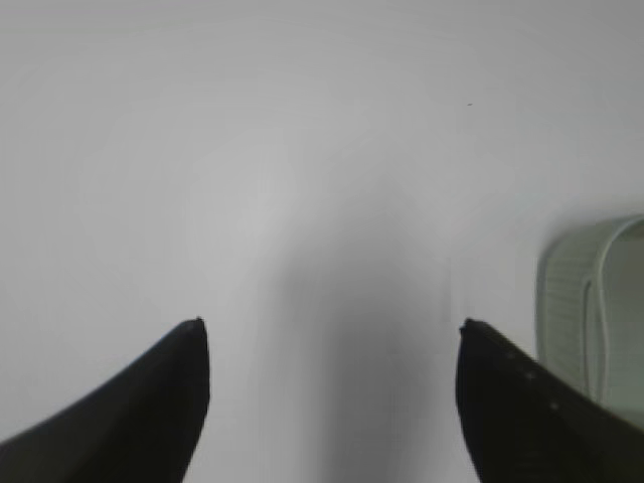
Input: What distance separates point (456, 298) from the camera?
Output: It's 35.4 centimeters away.
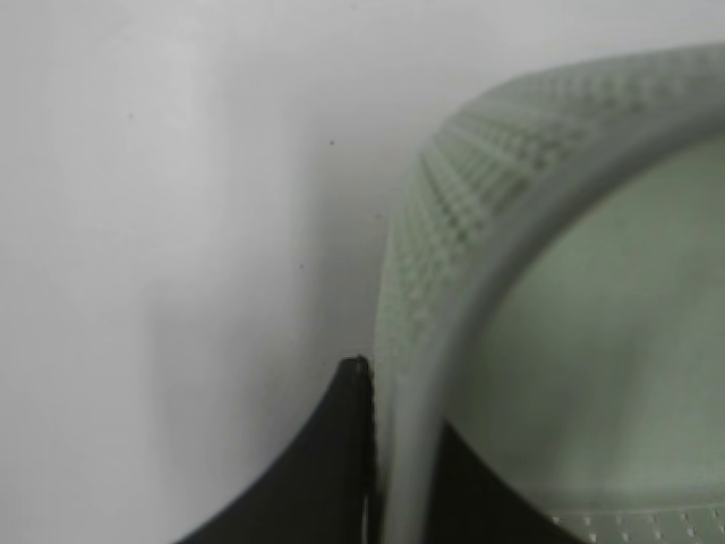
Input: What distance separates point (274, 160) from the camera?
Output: It's 16.5 centimeters away.
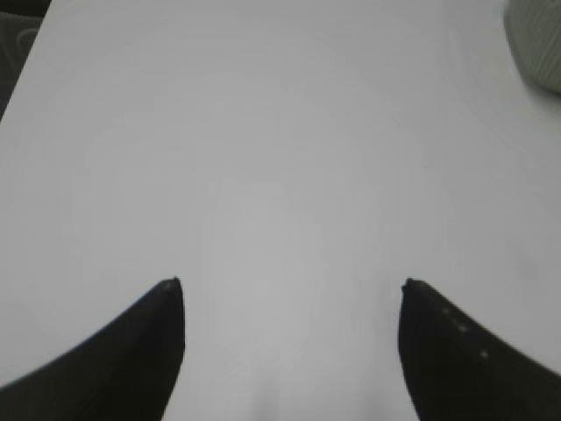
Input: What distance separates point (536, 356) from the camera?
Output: It's 30.2 centimeters away.
